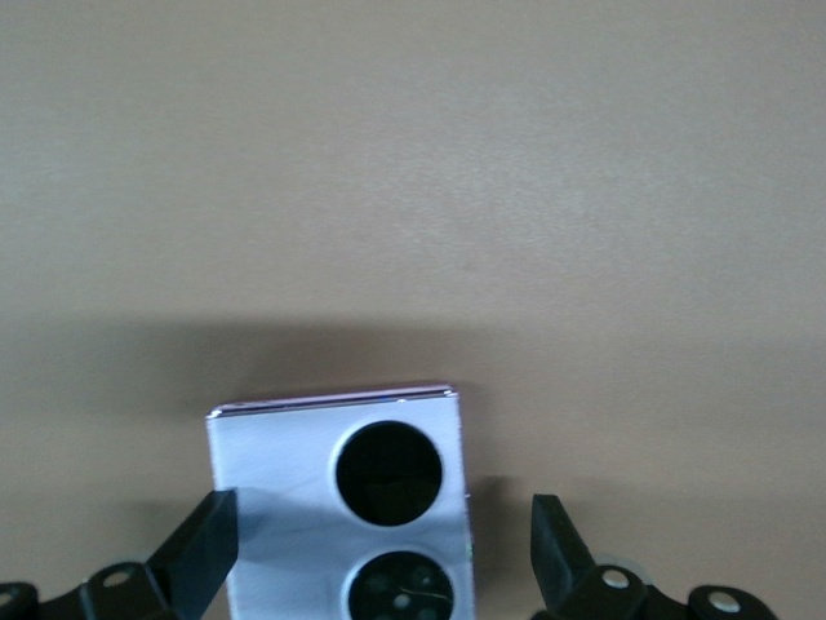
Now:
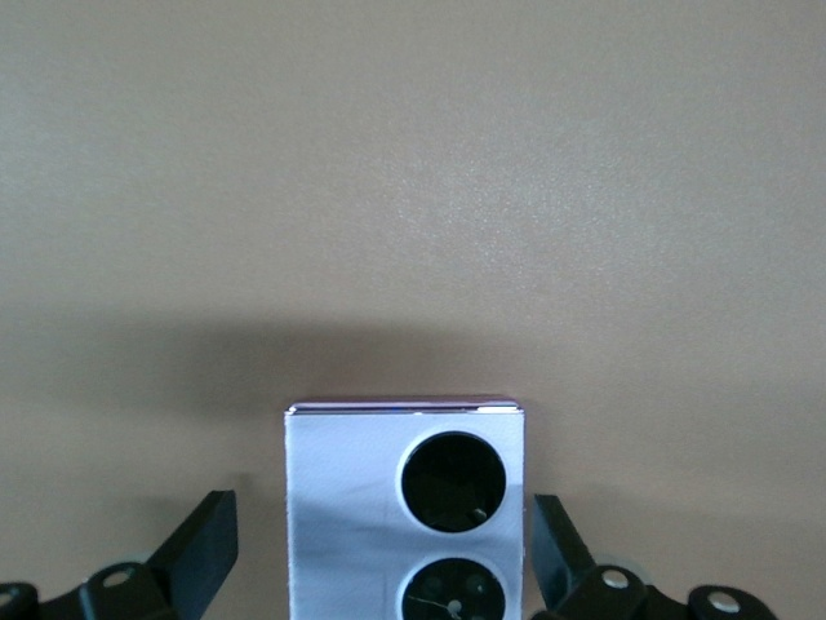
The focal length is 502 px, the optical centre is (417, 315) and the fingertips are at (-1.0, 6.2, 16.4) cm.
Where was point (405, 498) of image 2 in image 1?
[341, 494]
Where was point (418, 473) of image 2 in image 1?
[352, 467]
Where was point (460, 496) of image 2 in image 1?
[398, 488]
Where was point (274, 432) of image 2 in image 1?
[206, 436]
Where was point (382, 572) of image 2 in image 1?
[325, 572]
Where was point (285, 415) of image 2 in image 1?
[208, 419]
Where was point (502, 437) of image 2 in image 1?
[436, 422]
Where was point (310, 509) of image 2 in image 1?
[243, 513]
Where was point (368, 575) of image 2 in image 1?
[310, 576]
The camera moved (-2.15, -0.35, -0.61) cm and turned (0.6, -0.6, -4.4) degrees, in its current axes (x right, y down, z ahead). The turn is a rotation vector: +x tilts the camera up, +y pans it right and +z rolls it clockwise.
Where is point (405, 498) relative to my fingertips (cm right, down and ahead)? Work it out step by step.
In image 1: (341, 494)
Lens distortion: small
Corrected for the turn = (341, 494) rotated by (-0.6, 0.6, 4.4) degrees = (332, 493)
Disparity in x = 332 - 405 = -73 px
Pixels from centre = 332 - 417 = -85 px
Depth = (focal length * move right - pixels from centre * move ahead) / disparity = (502 * (-2.15) - (-85) * (-0.61)) / (-73) = (-1079.3 - 51.85) / (-73) = -1131.15 / (-73) = 15.5 cm
Right of the camera = (x - centre x) * depth / focal length = (405 - 417) * 15.5 / 502 = -0.4 cm
Down from the camera = (y - centre y) * depth / focal length = (498 - 315) * 15.5 / 502 = 5.7 cm
From the fingertips = (right, down, depth) - fingertips = (-0.4, 5.7, 15.5) - (-1.0, 6.2, 16.4) = (0.6, -0.5, -0.9) cm
Between the fingers? yes
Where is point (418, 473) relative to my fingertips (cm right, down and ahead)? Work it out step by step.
In image 1: (352, 467)
Lens distortion: small
Corrected for the turn = (352, 467) rotated by (-0.6, 0.6, 4.4) degrees = (345, 467)
Disparity in x = 345 - 418 = -73 px
Pixels from centre = 345 - 417 = -72 px
Depth = (focal length * move right - pixels from centre * move ahead) / disparity = (502 * (-2.15) - (-72) * (-0.61)) / (-73) = (-1079.3 - 43.92) / (-73) = -1123.22 / (-73) = 15.4 cm
Right of the camera = (x - centre x) * depth / focal length = (418 - 417) * 15.4 / 502 = 0.0 cm
Down from the camera = (y - centre y) * depth / focal length = (473 - 315) * 15.4 / 502 = 4.8 cm
From the fingertips = (right, down, depth) - fingertips = (0.0, 4.8, 15.4) - (-1.0, 6.2, 16.4) = (1.0, -1.4, -1.0) cm
Between the fingers? maybe
